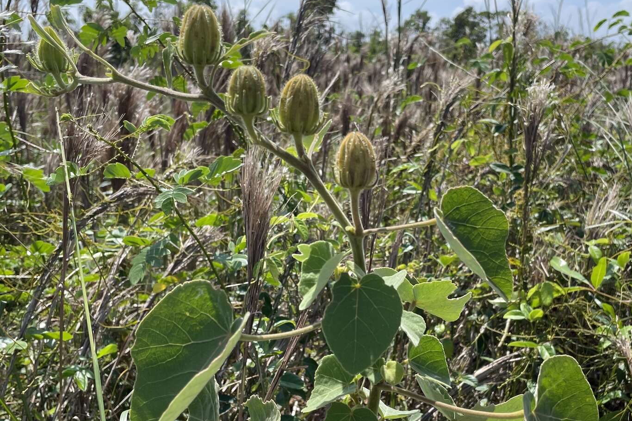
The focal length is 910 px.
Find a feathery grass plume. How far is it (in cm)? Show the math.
Position in the image: (257, 214)
Edges: (253, 313), (259, 150)
Size in the image = √((259 - 253)² + (313 - 150)²) = 163 px
Actual size ≈ 14.2 cm
Distance = focal length × actual size / size in the image = 910 × 14.2 / 163 = 79.3 cm
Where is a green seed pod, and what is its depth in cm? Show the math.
Position in the image: (300, 106)
Edges: (300, 73), (300, 134)
Size in the image = 134 - 73 = 61 px
Actual size ≈ 3.7 cm
Distance = focal length × actual size / size in the image = 910 × 3.7 / 61 = 55.2 cm
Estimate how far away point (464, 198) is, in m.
0.581
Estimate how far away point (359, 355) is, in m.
0.511
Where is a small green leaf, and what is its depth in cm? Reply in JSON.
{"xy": [178, 358], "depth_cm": 54.8}
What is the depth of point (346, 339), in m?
0.514
